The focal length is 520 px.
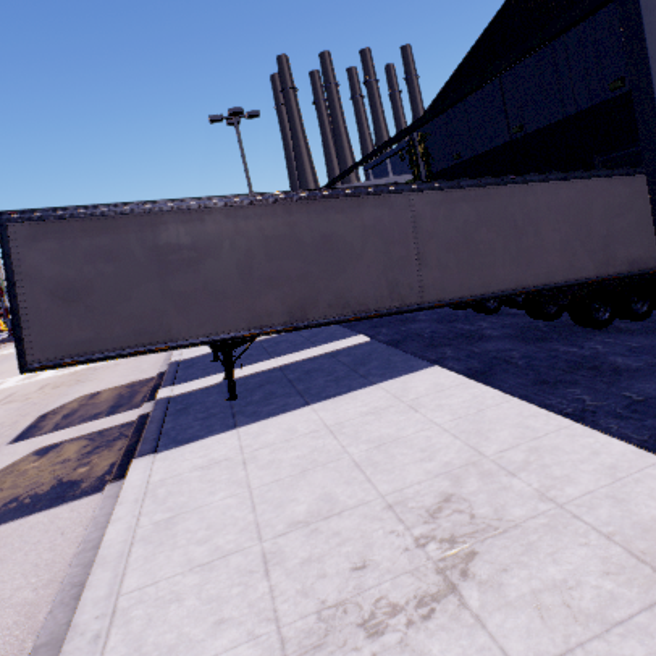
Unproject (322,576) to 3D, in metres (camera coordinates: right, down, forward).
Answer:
(-0.02, 2.01, 4.54)

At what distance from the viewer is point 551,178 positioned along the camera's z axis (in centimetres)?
1175

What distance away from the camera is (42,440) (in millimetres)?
12348

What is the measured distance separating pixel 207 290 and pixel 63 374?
14.5 m

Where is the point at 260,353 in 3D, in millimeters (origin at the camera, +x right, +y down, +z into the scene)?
(-1855, 629, 15330)

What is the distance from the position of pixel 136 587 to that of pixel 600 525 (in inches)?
160

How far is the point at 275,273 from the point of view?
10.6 meters

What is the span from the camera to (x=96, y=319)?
9955mm

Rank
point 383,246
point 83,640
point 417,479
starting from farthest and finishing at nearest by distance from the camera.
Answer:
point 383,246 → point 417,479 → point 83,640

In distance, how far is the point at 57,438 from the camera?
1219 centimetres

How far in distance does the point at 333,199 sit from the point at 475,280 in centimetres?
378

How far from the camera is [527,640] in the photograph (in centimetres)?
334

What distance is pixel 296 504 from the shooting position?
5.85 metres

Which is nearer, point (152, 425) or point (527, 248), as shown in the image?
point (152, 425)

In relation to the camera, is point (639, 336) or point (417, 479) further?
point (639, 336)

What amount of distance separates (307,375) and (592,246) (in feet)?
25.3

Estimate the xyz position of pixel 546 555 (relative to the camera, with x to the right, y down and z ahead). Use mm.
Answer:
(1692, 1717, 4017)

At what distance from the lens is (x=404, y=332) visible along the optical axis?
16.9 metres

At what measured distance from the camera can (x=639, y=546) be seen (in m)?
3.82

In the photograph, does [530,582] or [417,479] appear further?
[417,479]

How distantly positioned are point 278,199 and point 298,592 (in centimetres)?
764

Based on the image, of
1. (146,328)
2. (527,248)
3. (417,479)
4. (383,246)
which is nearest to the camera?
(417,479)

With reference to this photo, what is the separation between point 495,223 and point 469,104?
12.2 metres
